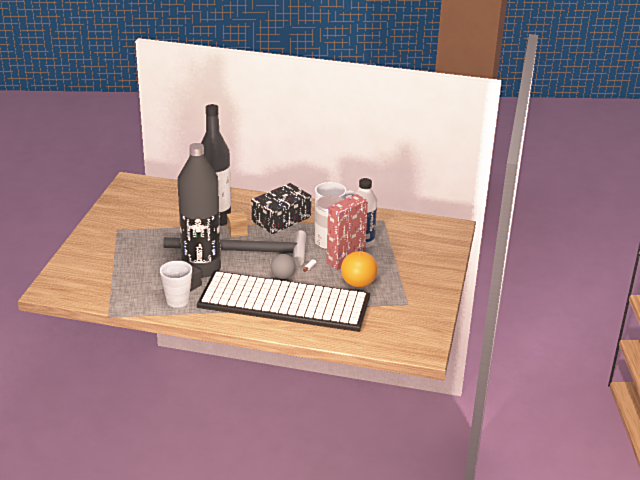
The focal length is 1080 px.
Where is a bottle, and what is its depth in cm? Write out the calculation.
Pixel: (199, 213)
Edge pixels: (179, 211), (218, 209)
Apparent size = sqrt((218 - 179)**2 + (211 - 209)**2) = 39 px
Actual size ~ 8.4 cm
Depth = focal length * actual size / apparent size = 1080 * 8.4 / 39 = 232.6 cm
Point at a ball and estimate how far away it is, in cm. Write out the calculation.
Pixel: (283, 266)
Edge pixels: (270, 266), (295, 266)
Apparent size = 295 - 270 = 25 px
Actual size ~ 5.6 cm
Depth = focal length * actual size / apparent size = 1080 * 5.6 / 25 = 241.9 cm
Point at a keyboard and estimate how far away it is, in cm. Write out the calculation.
Pixel: (285, 301)
Edge pixels: (205, 288), (365, 312)
Apparent size = sqrt((365 - 205)**2 + (312 - 288)**2) = 162 px
Actual size ~ 35.5 cm
Depth = focal length * actual size / apparent size = 1080 * 35.5 / 162 = 236.7 cm
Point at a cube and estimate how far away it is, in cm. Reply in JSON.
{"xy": [237, 224], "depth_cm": 256.1}
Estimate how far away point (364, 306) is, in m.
2.334
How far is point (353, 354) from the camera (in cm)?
222.1
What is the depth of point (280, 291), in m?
2.367
